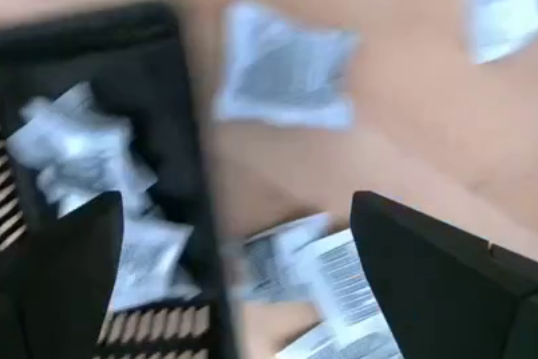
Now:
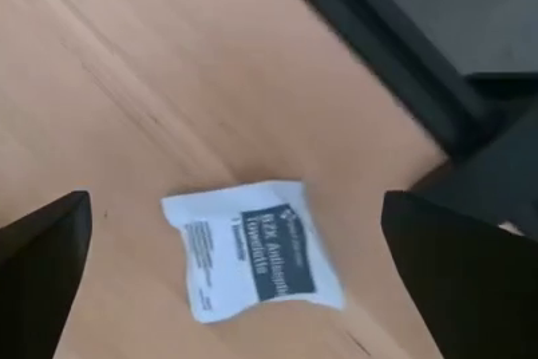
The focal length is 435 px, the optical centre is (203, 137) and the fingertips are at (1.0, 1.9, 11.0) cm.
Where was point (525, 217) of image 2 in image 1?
out of view
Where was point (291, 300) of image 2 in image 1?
out of view
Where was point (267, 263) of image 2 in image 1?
out of view
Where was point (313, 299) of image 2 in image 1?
out of view
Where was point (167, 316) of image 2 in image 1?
[450, 65]
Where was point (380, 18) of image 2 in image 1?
out of view
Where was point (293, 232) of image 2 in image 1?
out of view
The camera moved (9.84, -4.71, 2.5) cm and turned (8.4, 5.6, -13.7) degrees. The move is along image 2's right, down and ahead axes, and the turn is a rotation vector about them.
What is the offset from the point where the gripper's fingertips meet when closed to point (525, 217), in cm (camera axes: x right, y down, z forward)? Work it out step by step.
Match in image 1: out of view, so can't triangulate
Depth ≈ 15.3 cm
Right of the camera ≈ 11.5 cm
Down from the camera ≈ 2.8 cm
From the fingertips = (right, down, depth) - fingertips = (11.5, 2.8, 15.3) - (1.0, 1.9, 11.0) = (10.5, 0.9, 4.3) cm
Would closing now pinch that exact spot? no
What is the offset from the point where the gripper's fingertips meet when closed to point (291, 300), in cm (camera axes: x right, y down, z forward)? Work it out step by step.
Match in image 1: out of view, so can't triangulate
Depth ≈ 15.8 cm
Right of the camera = (x - centre x) * depth / focal length = (291 - 203) * 15.8 / 435 = 3.2 cm
Down from the camera = (y - centre y) * depth / focal length = (300 - 137) * 15.8 / 435 = 5.9 cm
From the fingertips = (right, down, depth) - fingertips = (3.2, 5.9, 15.8) - (1.0, 1.9, 11.0) = (2.2, 4.0, 4.8) cm
Would closing now pinch that exact spot? no
